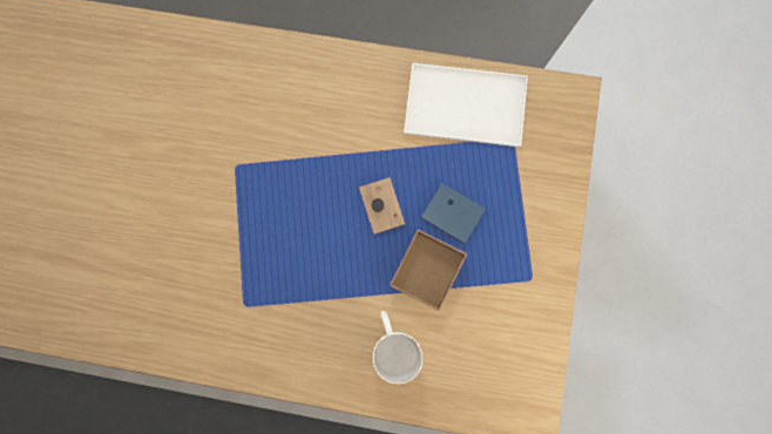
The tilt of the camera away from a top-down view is 7 deg.
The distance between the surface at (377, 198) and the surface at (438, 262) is 147 mm.
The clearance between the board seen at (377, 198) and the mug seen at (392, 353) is 130 mm.
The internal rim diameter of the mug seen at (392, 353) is 73 mm.
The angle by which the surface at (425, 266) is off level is 0 deg.
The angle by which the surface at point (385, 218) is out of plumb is 89 deg.
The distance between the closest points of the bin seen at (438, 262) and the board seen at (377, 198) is 23 mm.
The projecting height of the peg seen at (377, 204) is 11 mm.
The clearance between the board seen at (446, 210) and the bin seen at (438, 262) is 17 mm.
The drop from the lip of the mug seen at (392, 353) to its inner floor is 74 mm.
